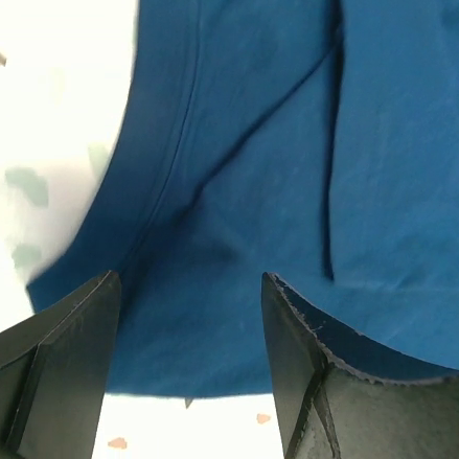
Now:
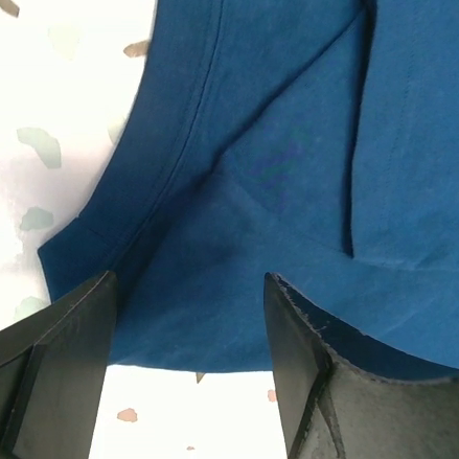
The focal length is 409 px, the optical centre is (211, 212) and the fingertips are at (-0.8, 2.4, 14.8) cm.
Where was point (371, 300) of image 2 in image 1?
[353, 322]
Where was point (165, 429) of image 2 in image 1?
[156, 455]
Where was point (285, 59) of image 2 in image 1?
[261, 97]
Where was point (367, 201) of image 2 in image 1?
[345, 227]
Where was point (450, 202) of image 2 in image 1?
[425, 225]
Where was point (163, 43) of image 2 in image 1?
[143, 85]
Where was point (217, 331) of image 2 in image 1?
[204, 359]
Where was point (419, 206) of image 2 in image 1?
[396, 230]
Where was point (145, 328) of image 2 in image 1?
[134, 358]
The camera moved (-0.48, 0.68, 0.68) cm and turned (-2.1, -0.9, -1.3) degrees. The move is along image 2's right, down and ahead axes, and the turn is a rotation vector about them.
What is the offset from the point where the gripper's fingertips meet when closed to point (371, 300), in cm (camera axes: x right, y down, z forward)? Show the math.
In image 1: (353, 322)
Lens distortion: small
With the camera's turn undone = (353, 322) rotated by (2.1, 0.9, 1.3) degrees = (357, 310)
Disparity in x = 357 - 371 = -14 px
Pixels from centre = 357 - 211 = 146 px
Depth = (focal length * move right - pixels from centre * move ahead) / disparity = (409 * (-0.48) - 146 * 0.68) / (-14) = (-196.32 - 99.28) / (-14) = -295.6 / (-14) = 21.1 cm
Right of the camera = (x - centre x) * depth / focal length = (371 - 211) * 21.1 / 409 = 8.3 cm
Down from the camera = (y - centre y) * depth / focal length = (300 - 212) * 21.1 / 409 = 4.5 cm
From the fingertips = (right, down, depth) - fingertips = (8.3, 4.5, 21.1) - (-0.8, 2.4, 14.8) = (9.1, 2.1, 6.3) cm
Between the fingers? no
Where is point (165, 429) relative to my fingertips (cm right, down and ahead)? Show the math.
In image 1: (156, 455)
Lens distortion: small
With the camera's turn undone = (156, 455) rotated by (2.1, 0.9, 1.3) degrees = (158, 433)
Disparity in x = 158 - 165 = -7 px, too small to triangulate
Depth ≈ 20.2 cm
Right of the camera = (x - centre x) * depth / focal length = (165 - 211) * 20.2 / 409 = -2.3 cm
Down from the camera = (y - centre y) * depth / focal length = (429 - 212) * 20.2 / 409 = 10.7 cm
From the fingertips = (right, down, depth) - fingertips = (-2.3, 10.7, 20.2) - (-0.8, 2.4, 14.8) = (-1.5, 8.3, 5.4) cm
Between the fingers? no
